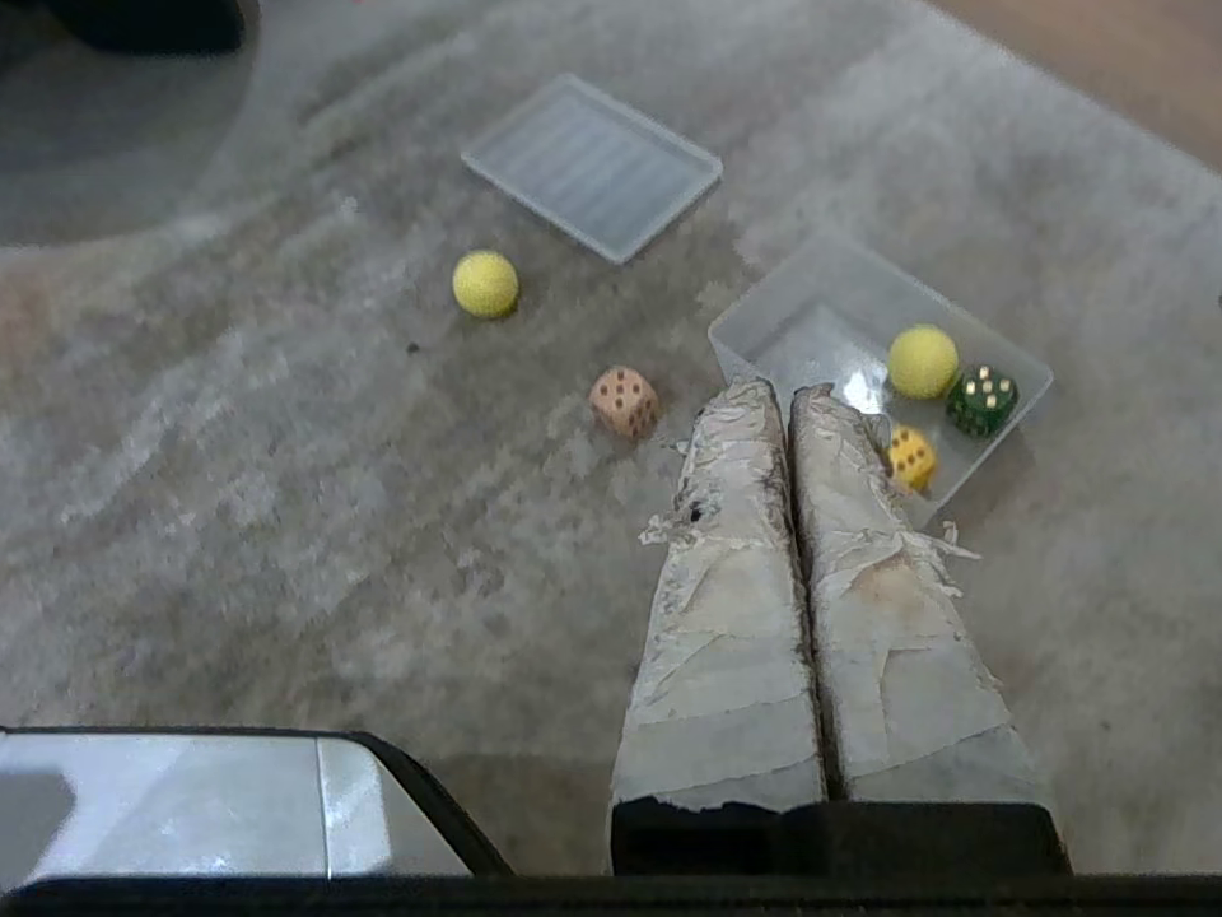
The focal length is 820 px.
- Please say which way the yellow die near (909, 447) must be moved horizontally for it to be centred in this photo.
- left
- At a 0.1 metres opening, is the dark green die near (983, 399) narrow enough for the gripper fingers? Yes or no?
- yes
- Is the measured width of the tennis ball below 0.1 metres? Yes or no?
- yes
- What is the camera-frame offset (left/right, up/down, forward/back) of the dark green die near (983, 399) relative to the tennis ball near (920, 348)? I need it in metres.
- right: 0.052 metres, down: 0.049 metres, back: 0.019 metres
